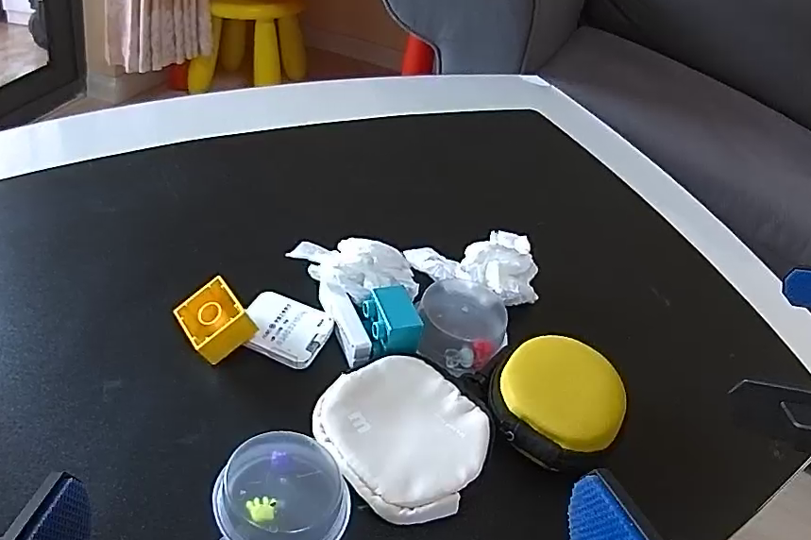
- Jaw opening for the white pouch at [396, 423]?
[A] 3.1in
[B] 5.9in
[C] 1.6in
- [A] 3.1in
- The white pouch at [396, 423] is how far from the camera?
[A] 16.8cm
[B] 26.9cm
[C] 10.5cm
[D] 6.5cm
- [B] 26.9cm
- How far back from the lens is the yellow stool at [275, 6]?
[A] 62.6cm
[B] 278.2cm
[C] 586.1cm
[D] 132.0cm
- [D] 132.0cm
